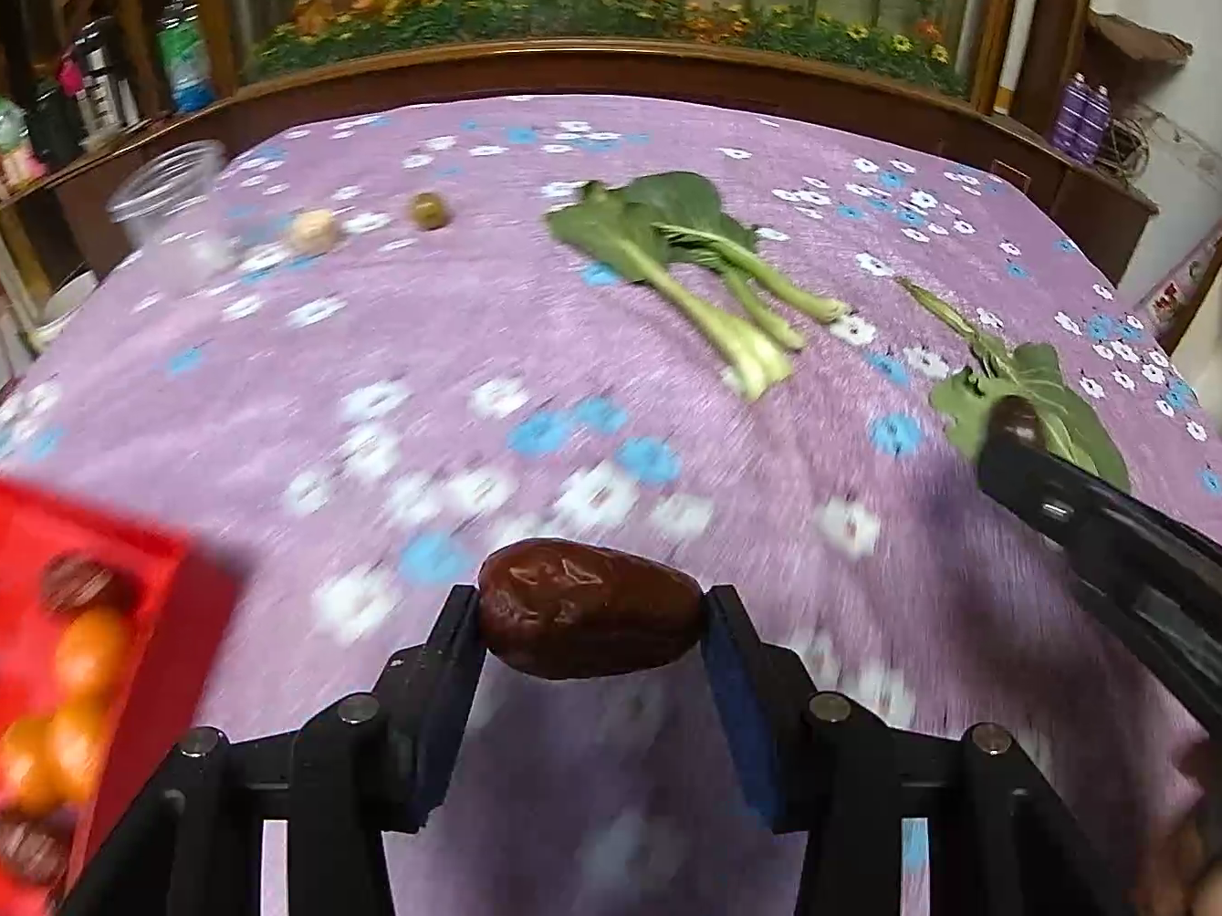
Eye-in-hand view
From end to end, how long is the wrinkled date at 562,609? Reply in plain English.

Probably 1.8 inches.

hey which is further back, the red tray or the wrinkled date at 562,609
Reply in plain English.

The red tray is deeper.

